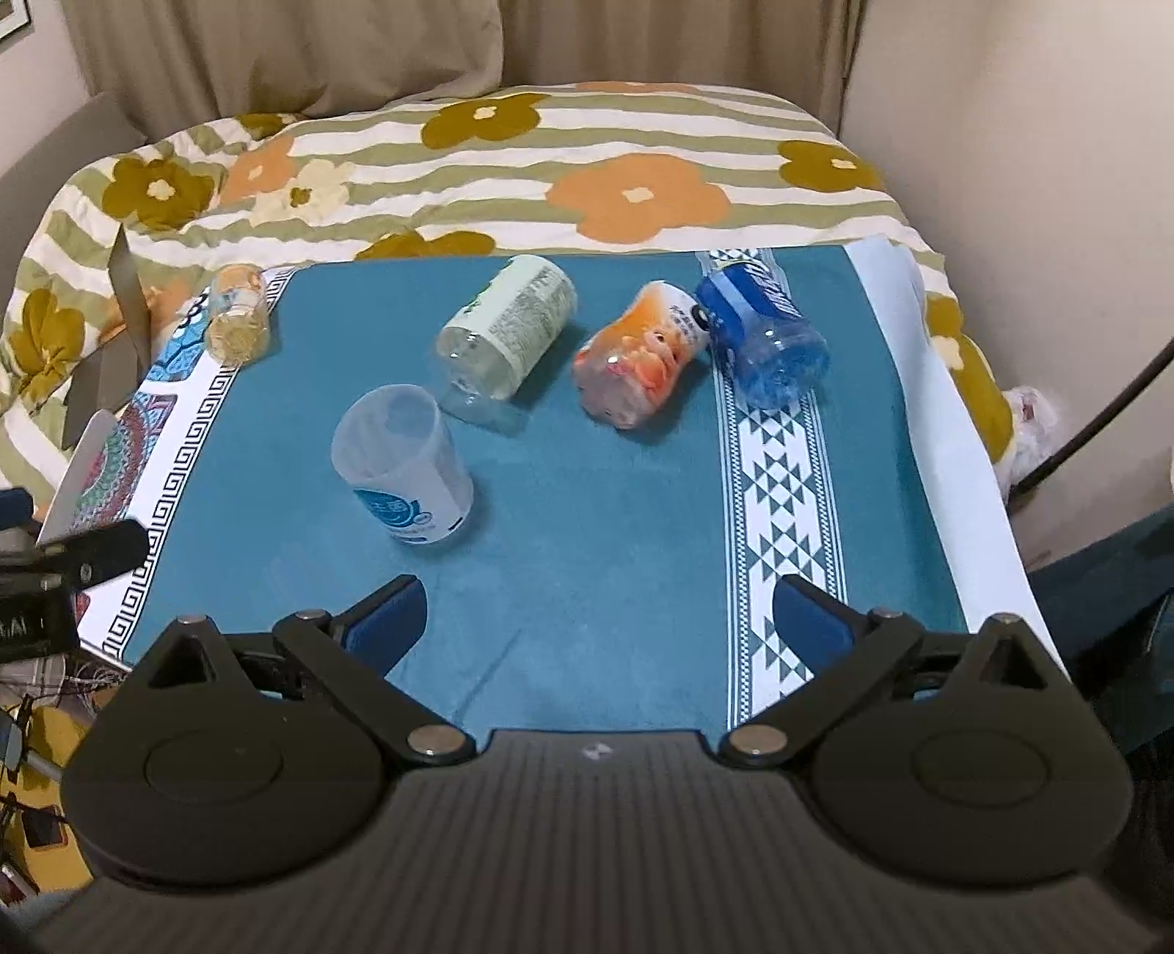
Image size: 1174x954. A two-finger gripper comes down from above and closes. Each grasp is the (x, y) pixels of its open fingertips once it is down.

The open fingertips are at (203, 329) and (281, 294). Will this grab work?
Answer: Yes

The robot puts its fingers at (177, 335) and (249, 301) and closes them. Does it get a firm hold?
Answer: No

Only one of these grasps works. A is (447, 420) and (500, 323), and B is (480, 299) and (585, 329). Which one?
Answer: B

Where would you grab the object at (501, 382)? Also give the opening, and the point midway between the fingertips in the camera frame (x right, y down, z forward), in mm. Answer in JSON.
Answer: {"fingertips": [[425, 349], [531, 389]], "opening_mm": 84, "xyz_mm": [-76, -56, 337]}

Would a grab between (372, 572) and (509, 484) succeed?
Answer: No

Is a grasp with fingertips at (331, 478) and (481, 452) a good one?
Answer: Yes

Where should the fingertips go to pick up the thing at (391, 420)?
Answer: [[339, 504], [466, 426]]

